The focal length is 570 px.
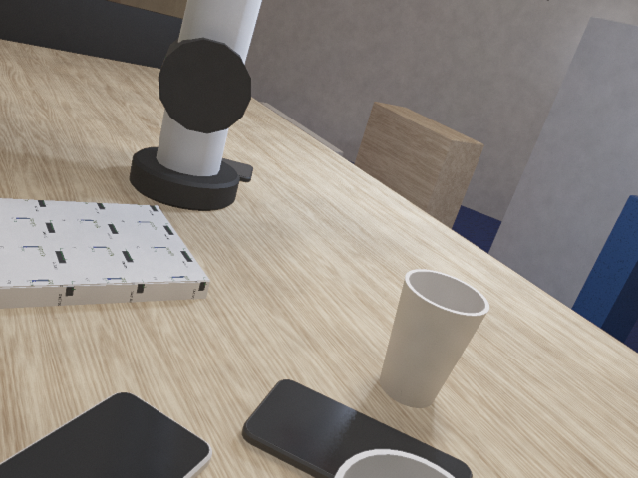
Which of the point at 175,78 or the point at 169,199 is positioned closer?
the point at 175,78

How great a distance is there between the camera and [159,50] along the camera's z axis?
4.656 ft

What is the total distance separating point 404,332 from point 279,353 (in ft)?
0.341

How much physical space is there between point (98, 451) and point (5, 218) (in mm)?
275

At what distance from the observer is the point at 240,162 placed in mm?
875

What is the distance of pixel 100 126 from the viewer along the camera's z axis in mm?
871

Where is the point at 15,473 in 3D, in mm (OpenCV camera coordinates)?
(-153, 118, 288)

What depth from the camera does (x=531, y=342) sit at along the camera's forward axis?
1.990 ft

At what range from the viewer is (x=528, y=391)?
51.3 centimetres

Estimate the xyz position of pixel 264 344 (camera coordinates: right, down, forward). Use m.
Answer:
(-0.044, 0.086, 0.467)

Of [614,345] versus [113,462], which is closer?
[113,462]

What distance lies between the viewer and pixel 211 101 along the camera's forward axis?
0.633 m

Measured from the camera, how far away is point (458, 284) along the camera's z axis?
1.496ft

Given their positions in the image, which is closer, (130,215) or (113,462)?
(113,462)

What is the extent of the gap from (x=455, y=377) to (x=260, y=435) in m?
0.210

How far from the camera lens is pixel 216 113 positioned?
2.099 feet

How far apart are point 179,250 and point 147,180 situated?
16.5cm
